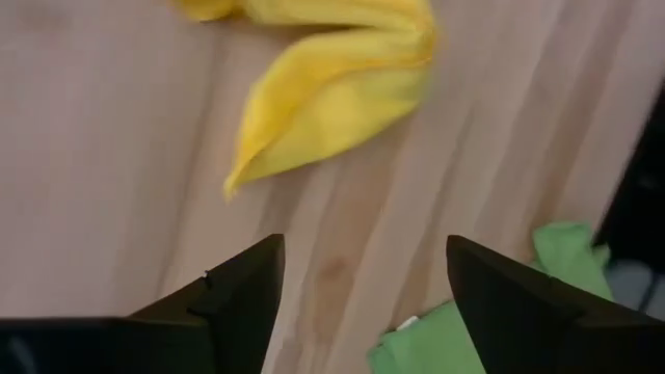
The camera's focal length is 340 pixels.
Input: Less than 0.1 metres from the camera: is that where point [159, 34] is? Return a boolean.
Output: False
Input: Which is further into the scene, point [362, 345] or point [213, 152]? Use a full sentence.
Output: Of point [362, 345] and point [213, 152], the one farther from the camera is point [362, 345].
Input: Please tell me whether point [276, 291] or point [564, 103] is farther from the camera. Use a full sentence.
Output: Of point [276, 291] and point [564, 103], the one sitting further away is point [564, 103].
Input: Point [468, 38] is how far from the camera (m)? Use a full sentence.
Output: In this image, the depth of point [468, 38] is roughly 0.25 metres.
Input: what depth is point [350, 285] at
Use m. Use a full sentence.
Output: The camera is separated from point [350, 285] by 0.27 metres.
